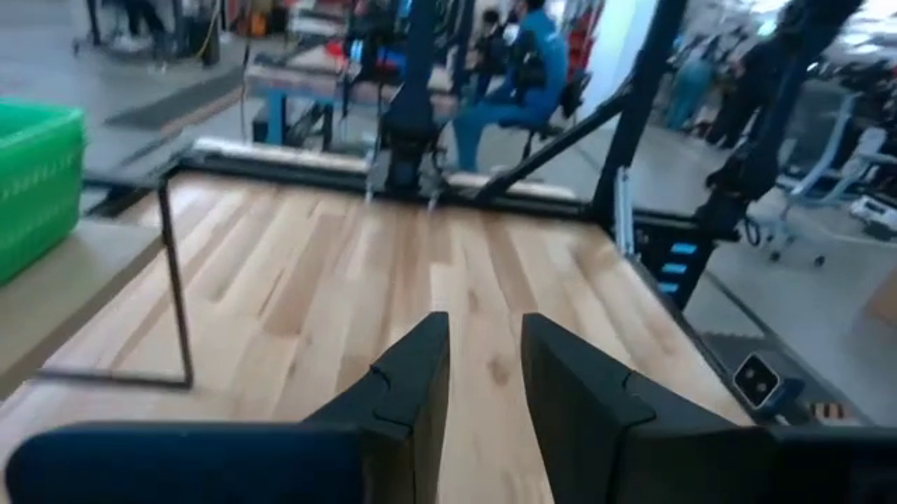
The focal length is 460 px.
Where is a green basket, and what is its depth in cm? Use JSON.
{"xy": [42, 130], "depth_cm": 22.6}
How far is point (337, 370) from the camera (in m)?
0.42
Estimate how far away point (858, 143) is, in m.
3.56
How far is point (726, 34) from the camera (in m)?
4.07
